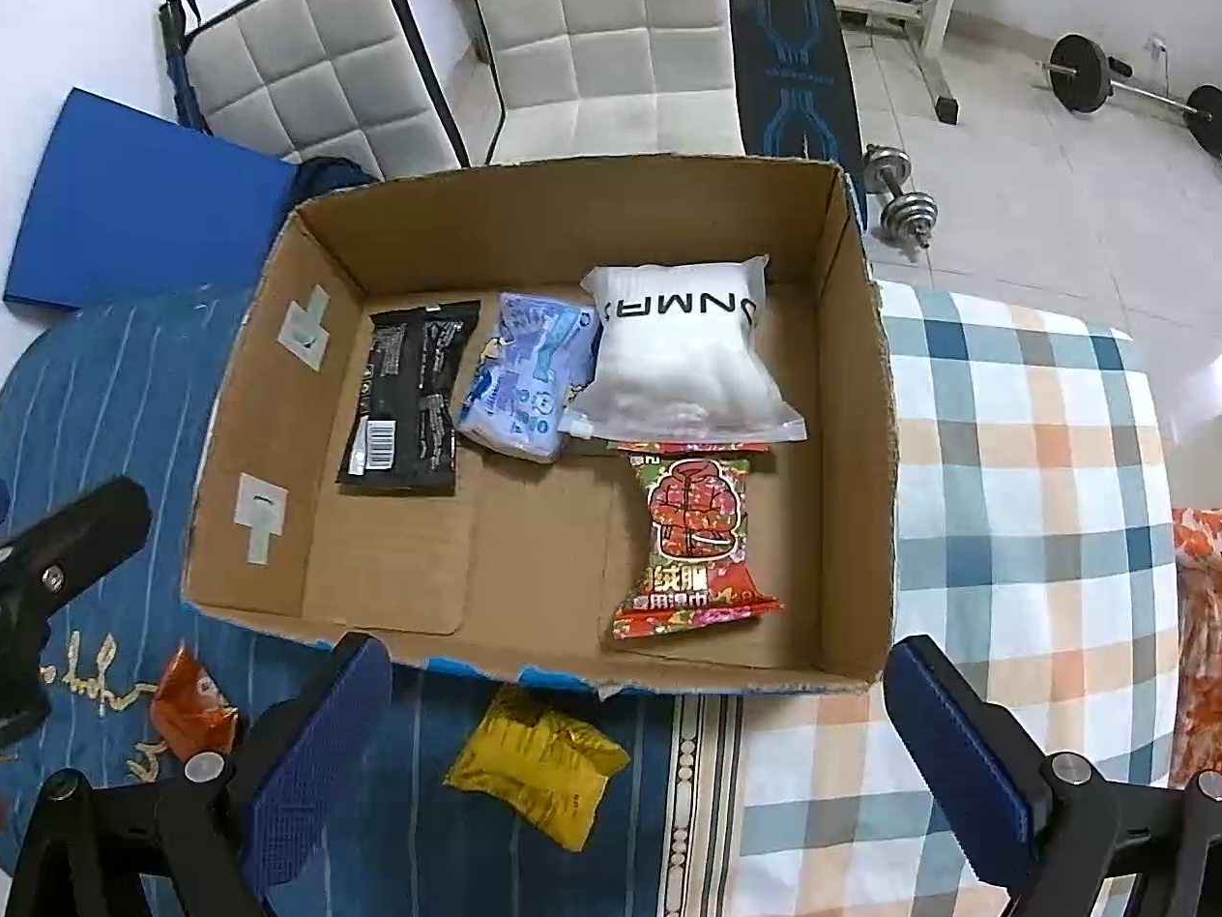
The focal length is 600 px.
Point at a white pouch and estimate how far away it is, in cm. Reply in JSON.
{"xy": [689, 359], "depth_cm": 30.3}
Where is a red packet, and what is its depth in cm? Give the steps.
Location: (699, 547)
Endpoints: (673, 454), (697, 630)
Size in pixels = sqrt((697 - 673)^2 + (630 - 454)^2) = 178 px
True size: about 9.3 cm
Depth = focal length * true size / size in pixels = 600 * 9.3 / 178 = 31.3 cm
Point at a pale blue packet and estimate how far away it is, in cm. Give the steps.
Location: (530, 388)
Endpoints: (502, 454), (559, 299)
Size in pixels = sqrt((559 - 502)^2 + (454 - 299)^2) = 165 px
True size: about 9.6 cm
Depth = focal length * true size / size in pixels = 600 * 9.6 / 165 = 34.9 cm
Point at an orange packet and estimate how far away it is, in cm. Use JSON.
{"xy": [191, 702], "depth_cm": 30.6}
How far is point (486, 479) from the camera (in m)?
0.359
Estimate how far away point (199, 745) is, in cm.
28.6
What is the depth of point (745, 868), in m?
0.275
